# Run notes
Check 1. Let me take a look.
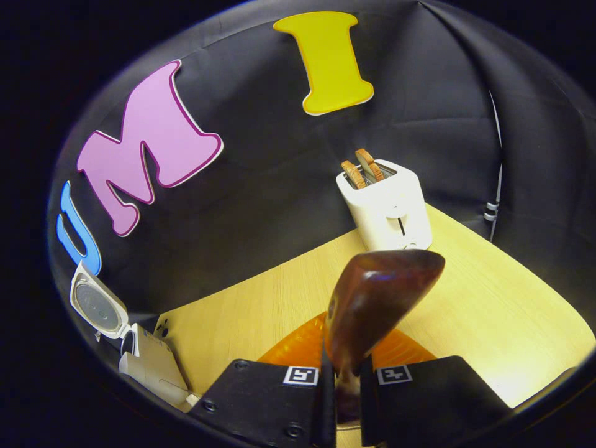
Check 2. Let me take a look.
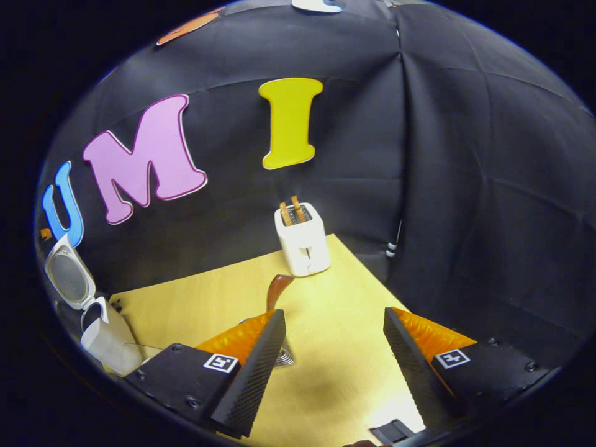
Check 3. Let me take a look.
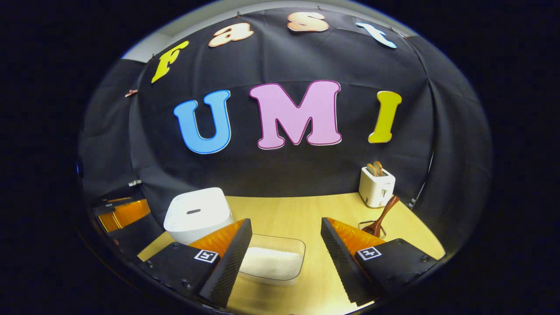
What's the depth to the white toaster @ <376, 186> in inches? 20.2in.
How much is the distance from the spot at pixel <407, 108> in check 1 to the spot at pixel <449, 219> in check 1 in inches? 12.2in.
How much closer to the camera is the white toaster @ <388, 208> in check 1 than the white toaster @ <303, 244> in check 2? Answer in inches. 9.4in.
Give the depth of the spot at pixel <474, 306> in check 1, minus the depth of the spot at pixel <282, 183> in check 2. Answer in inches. -17.1in.
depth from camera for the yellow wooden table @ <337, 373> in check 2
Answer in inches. 10.8in.
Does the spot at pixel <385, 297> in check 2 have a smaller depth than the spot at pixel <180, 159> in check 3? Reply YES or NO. YES.
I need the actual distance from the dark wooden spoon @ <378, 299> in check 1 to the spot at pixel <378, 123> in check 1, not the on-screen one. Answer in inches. 17.9in.
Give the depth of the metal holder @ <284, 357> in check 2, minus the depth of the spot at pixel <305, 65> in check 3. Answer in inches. -5.4in.
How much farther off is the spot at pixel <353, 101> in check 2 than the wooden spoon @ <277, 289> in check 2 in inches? 6.9in.
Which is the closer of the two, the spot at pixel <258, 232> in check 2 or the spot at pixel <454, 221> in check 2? The spot at pixel <454, 221> in check 2.
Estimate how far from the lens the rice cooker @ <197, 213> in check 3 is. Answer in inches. 14.0in.
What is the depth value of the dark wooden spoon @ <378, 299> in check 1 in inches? 2.0in.
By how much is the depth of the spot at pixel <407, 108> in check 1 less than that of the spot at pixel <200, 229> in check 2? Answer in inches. 9.4in.
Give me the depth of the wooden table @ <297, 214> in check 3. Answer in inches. 23.8in.
